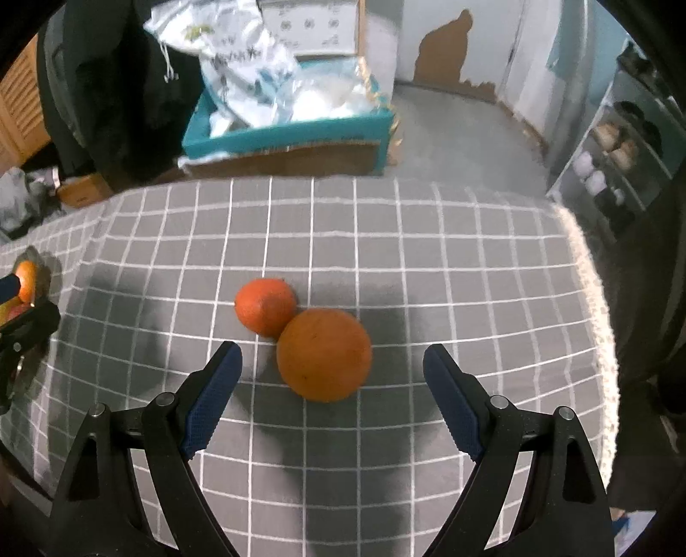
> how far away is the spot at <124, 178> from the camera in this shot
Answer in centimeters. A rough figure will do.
63
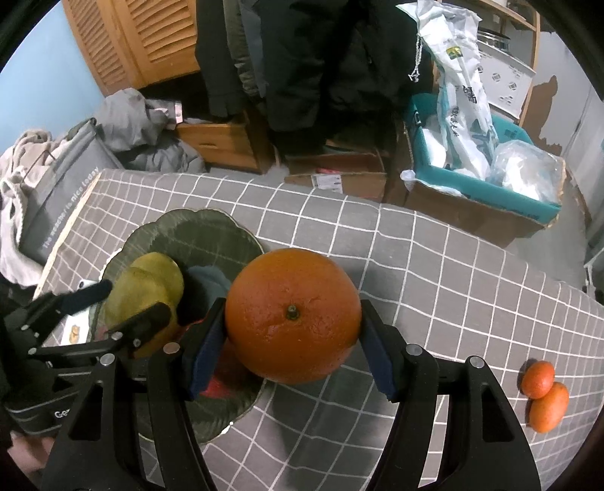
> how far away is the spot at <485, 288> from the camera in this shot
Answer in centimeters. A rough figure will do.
18
